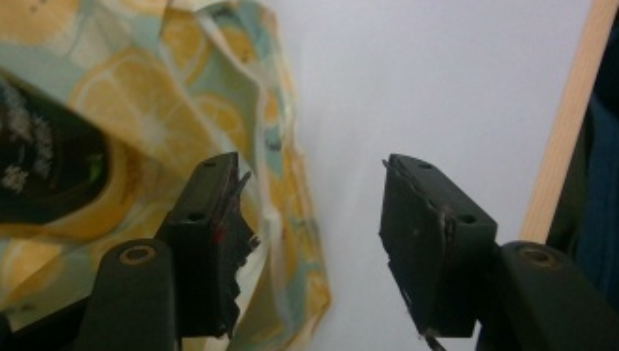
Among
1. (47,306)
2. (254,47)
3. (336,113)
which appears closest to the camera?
(47,306)

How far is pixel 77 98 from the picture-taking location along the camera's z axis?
12.7cm

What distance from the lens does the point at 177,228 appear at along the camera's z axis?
0.074m

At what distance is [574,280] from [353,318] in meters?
0.129

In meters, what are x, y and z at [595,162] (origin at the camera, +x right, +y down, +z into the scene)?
(0.181, -0.008, 0.273)

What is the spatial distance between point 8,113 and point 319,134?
126 millimetres

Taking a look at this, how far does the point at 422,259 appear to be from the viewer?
3.39 inches

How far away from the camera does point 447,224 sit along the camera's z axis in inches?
3.10

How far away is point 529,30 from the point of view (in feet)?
0.681

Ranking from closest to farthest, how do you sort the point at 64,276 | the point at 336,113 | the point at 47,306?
the point at 47,306
the point at 64,276
the point at 336,113

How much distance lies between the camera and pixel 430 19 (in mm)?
206

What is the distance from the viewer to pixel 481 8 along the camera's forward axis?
20.8cm

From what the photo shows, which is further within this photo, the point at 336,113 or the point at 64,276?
the point at 336,113

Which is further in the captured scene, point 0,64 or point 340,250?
point 340,250

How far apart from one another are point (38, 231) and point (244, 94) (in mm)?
90

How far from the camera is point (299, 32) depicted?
20.3 centimetres

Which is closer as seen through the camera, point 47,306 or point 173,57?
point 47,306

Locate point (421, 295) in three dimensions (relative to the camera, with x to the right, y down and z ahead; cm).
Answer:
(2.3, 2.5, 8.6)

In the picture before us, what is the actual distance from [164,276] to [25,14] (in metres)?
0.113

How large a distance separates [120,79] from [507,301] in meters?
0.126

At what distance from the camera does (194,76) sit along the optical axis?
0.154m

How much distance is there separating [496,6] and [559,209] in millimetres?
140

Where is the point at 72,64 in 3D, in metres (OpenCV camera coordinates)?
(-0.078, -0.036, 0.127)
